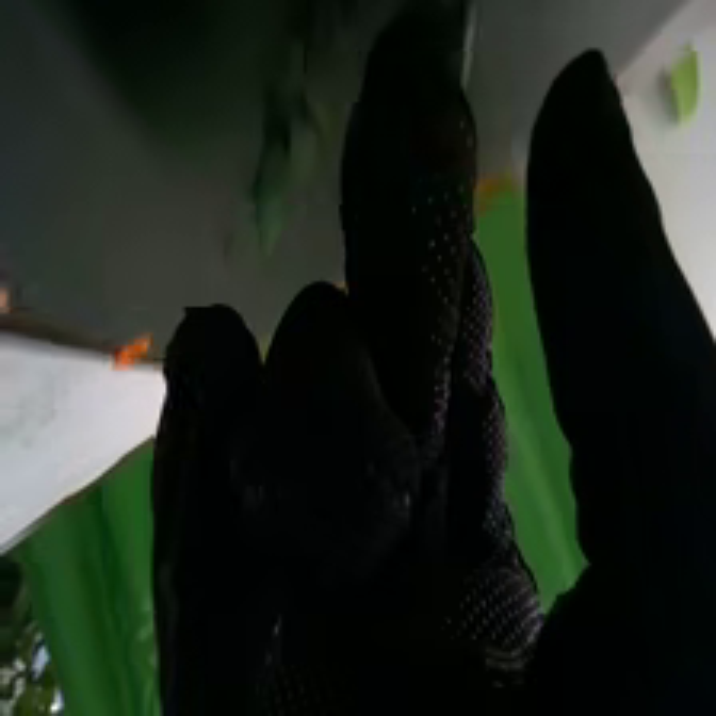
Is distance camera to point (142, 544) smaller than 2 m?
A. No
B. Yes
B
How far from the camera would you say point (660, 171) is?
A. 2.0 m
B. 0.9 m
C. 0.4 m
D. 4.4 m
A
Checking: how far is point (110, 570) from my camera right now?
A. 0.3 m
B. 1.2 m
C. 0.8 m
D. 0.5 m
B
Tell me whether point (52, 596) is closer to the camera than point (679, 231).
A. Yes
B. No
A
